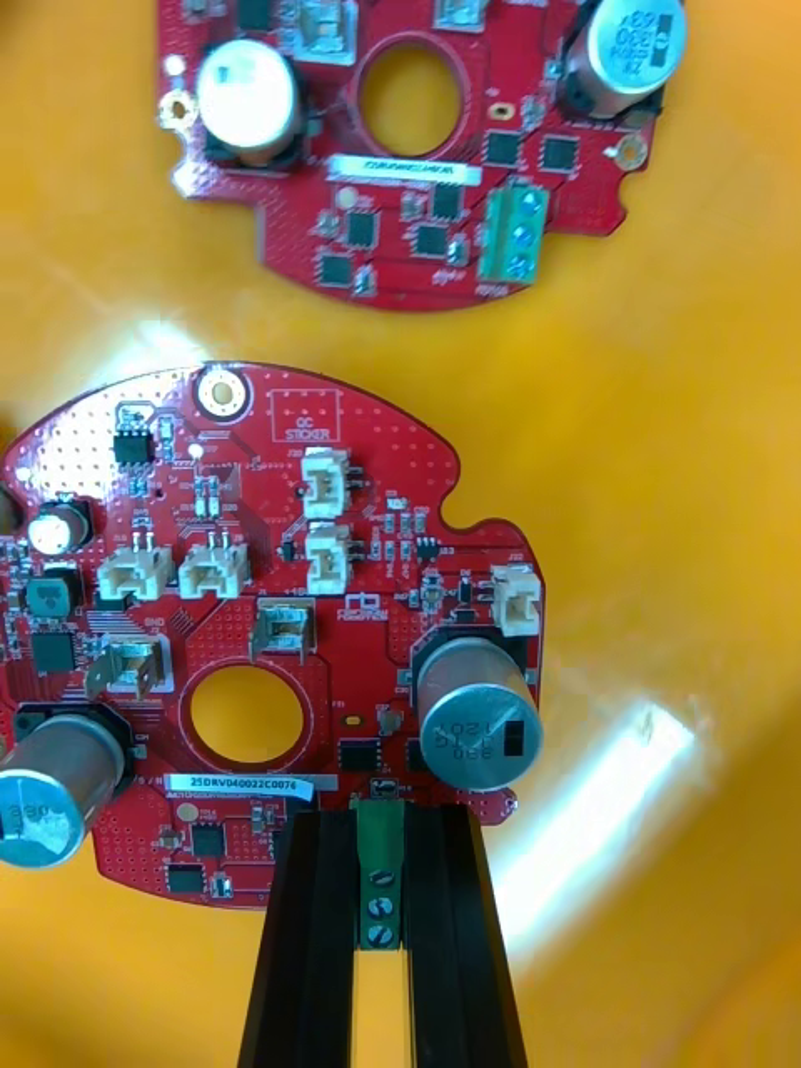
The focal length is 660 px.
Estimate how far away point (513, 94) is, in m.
0.119
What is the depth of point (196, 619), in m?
0.108
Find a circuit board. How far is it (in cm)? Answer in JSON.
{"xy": [513, 161], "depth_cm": 12.2}
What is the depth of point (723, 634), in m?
0.147
